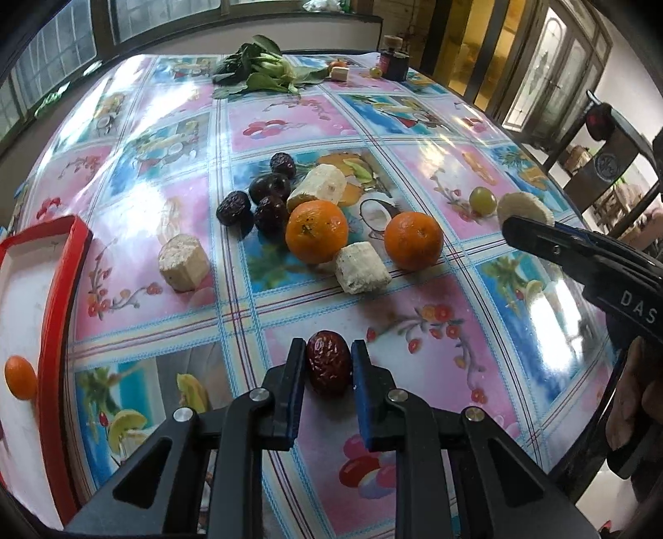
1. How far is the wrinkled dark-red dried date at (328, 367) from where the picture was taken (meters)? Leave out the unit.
0.109
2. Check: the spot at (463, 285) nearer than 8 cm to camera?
no
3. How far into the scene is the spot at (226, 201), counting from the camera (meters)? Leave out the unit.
0.153
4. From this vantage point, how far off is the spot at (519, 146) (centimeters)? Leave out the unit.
27.0
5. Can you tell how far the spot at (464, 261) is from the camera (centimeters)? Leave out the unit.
16.6
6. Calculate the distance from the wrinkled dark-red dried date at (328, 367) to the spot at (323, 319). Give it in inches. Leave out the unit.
1.4
